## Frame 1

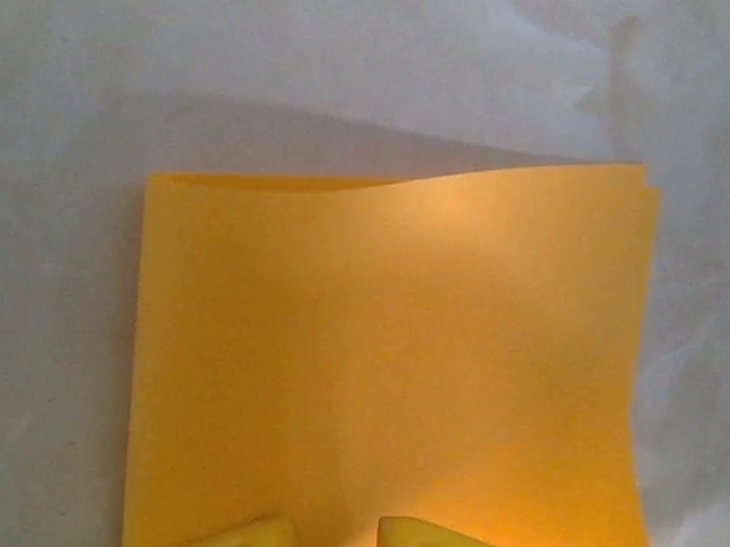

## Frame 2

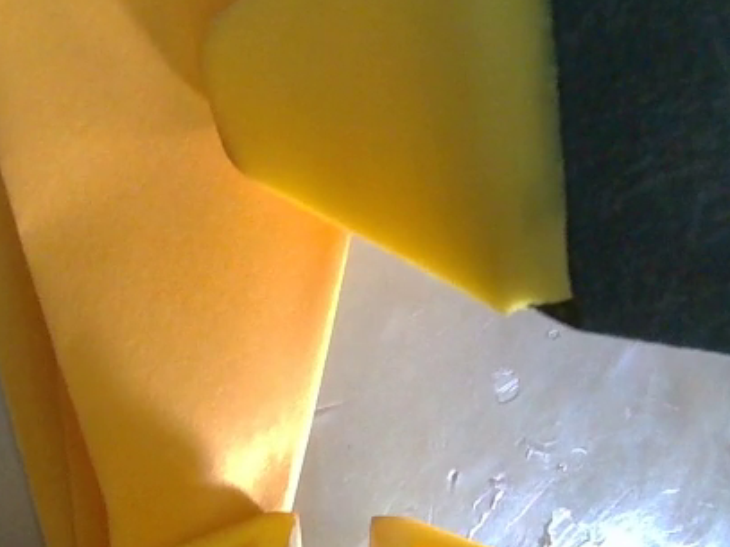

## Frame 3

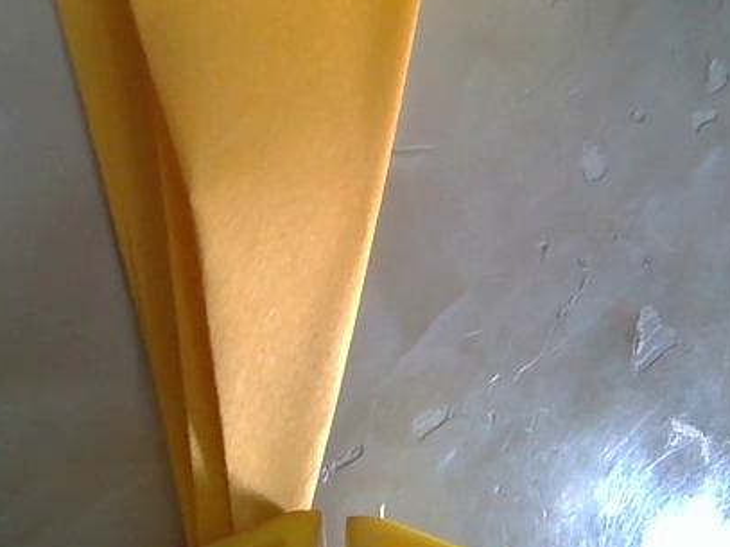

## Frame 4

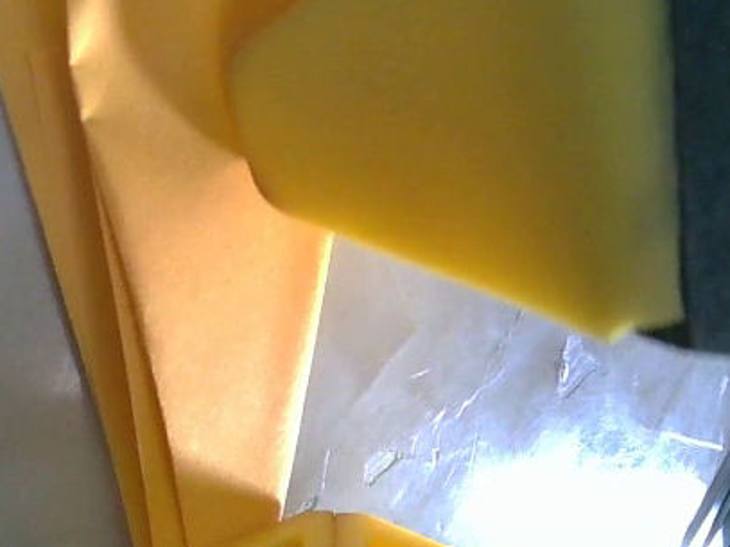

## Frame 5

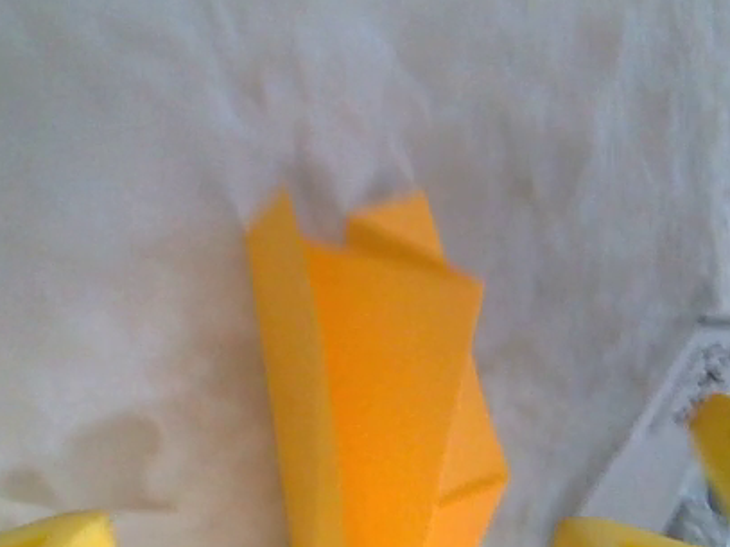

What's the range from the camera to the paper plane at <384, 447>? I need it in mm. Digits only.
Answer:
179
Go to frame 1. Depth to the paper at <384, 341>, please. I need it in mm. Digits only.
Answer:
95
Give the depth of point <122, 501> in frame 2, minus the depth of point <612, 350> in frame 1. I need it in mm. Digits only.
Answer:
-52
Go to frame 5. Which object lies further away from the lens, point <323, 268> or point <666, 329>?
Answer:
point <666, 329>
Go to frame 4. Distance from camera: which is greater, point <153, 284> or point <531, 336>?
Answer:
point <531, 336>
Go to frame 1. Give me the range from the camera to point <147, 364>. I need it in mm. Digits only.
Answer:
76
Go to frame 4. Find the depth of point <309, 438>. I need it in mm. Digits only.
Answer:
93
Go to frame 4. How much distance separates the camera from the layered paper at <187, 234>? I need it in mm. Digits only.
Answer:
72
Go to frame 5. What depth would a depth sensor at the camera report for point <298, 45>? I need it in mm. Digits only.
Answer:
210
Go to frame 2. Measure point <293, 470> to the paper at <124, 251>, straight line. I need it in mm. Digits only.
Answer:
39
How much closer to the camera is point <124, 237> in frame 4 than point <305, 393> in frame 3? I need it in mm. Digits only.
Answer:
21
